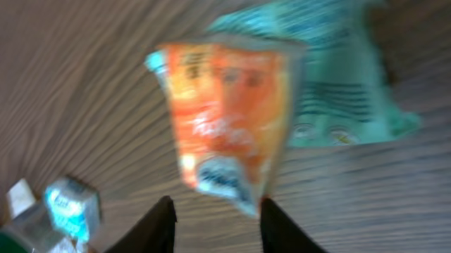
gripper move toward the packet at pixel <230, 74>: 0.3 centimetres right; 5.4 centimetres up; 0.8 centimetres forward
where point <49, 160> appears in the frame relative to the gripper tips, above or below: above
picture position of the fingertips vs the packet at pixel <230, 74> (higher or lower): lower
